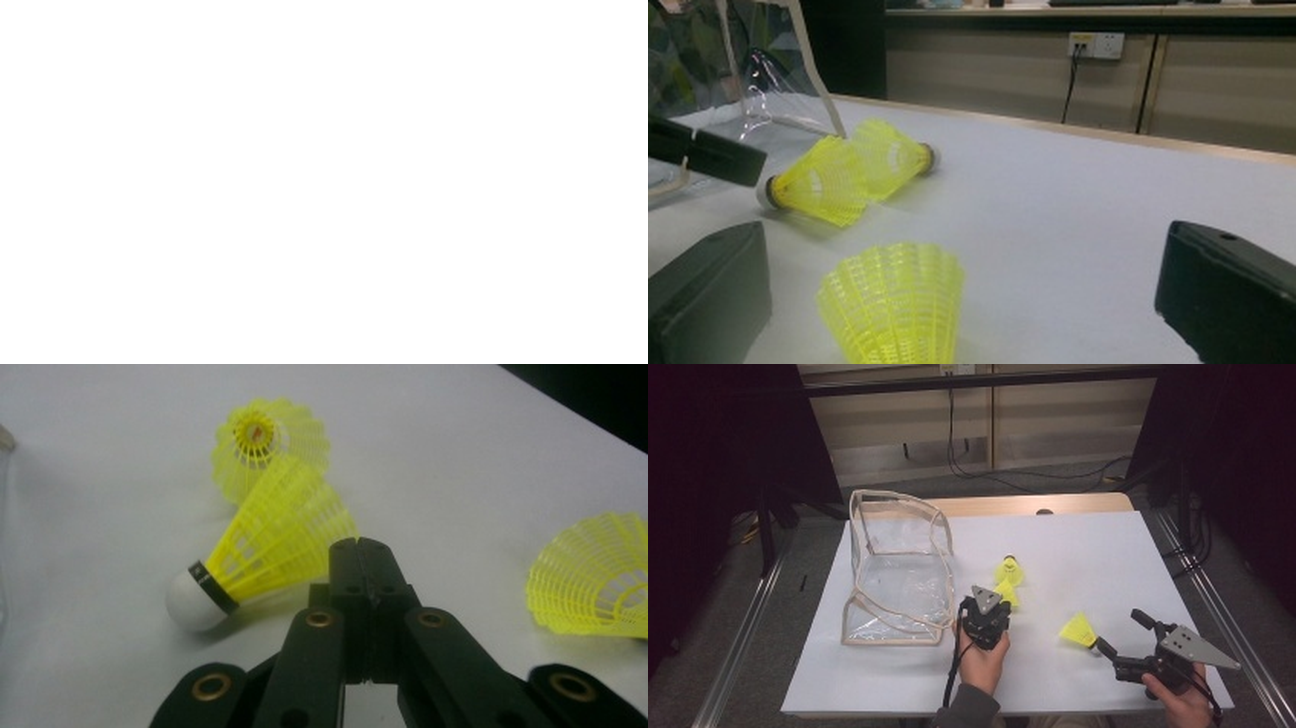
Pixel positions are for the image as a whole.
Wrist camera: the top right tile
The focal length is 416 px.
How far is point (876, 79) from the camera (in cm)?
146.3
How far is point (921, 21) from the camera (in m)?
1.788
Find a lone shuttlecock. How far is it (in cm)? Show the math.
Location: (896, 324)
Edges: (837, 340), (956, 340)
Span in pixels = 956 − 837 = 119 px
Physical span ≈ 4.6 cm
Depth = focal length × physical span ÷ span in pixels = 416 × 4.6 ÷ 119 = 16.1 cm
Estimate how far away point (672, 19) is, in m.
0.338
